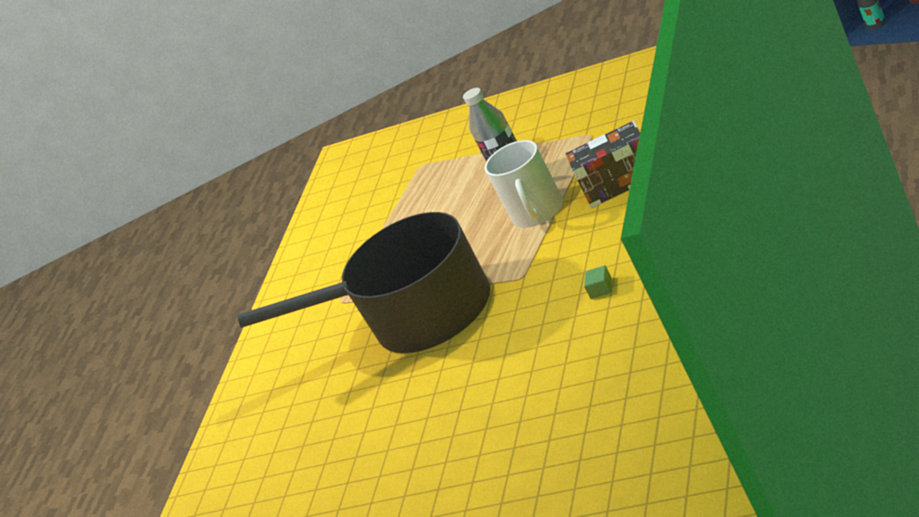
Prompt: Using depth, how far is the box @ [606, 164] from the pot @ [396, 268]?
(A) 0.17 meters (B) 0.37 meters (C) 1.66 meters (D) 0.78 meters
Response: (B) 0.37 meters

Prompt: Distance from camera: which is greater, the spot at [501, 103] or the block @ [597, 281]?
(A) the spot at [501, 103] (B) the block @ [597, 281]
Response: (A) the spot at [501, 103]

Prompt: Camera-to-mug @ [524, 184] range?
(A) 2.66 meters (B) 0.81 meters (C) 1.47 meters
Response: (A) 2.66 meters

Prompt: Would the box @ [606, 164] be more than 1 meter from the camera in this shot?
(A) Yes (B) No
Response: (A) Yes

